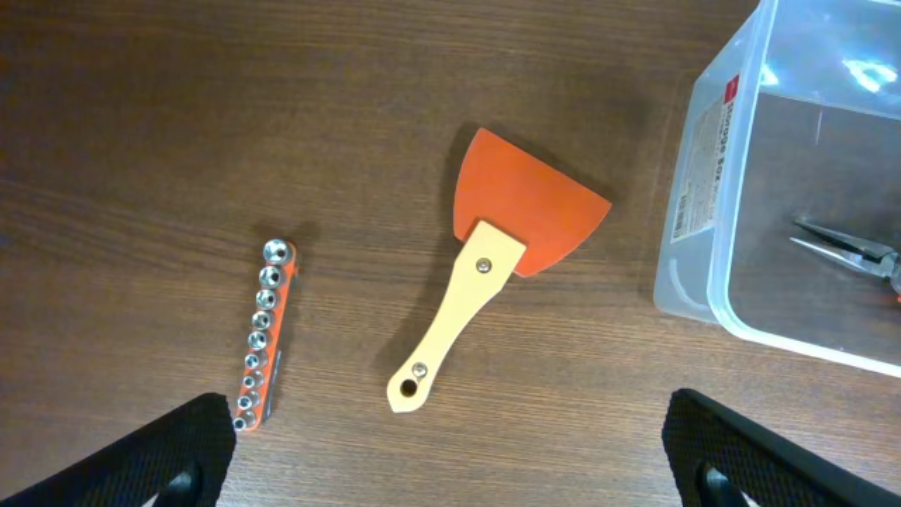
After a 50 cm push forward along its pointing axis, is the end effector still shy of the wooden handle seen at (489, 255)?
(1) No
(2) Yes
1
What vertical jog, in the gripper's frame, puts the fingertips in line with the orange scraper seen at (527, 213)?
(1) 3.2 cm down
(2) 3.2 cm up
1
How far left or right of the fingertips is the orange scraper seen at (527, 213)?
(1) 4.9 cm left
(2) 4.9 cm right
2
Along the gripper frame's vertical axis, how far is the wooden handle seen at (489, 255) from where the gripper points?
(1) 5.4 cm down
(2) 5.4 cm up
1
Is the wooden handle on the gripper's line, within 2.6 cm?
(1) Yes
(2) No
2
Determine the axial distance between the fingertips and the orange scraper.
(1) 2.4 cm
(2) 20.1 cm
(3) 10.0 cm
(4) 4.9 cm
2
